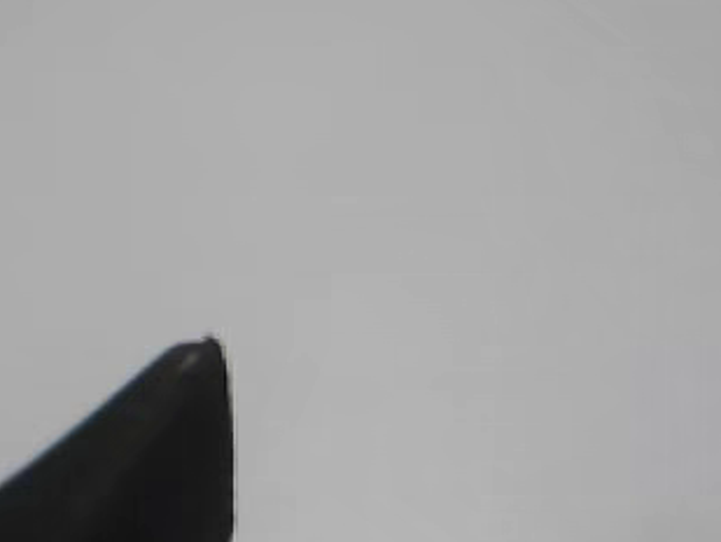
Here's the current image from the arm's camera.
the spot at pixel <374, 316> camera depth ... 41.5 cm
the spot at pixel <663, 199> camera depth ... 42.4 cm
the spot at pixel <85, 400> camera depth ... 41.0 cm
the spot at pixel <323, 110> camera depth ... 47.6 cm
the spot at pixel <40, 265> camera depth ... 44.6 cm
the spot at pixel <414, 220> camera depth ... 43.3 cm
